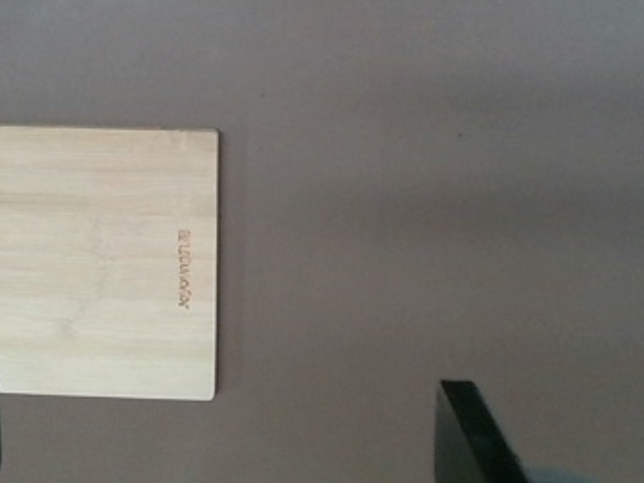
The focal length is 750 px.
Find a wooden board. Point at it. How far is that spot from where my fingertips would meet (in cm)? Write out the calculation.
Where the fingertips would meet: pixel (218, 421), depth ≈ 16.4 cm
Wooden board: pixel (64, 242), depth ≈ 62.5 cm
Ahead = object depth - fingertip depth = 62.5 - 16.4 = 46.1 cm
Right of the fingertips ≈ -15.8 cm
Down from the fingertips ≈ 2.4 cm
Straight-line distance = sqrt(ahead^2 + right^2 + down^2) = sqrt(46.1^2 + (-15.8)^2 + 2.4^2) = 48.8 cm
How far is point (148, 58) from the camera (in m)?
0.609
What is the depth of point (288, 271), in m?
0.640
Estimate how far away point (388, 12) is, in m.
0.601
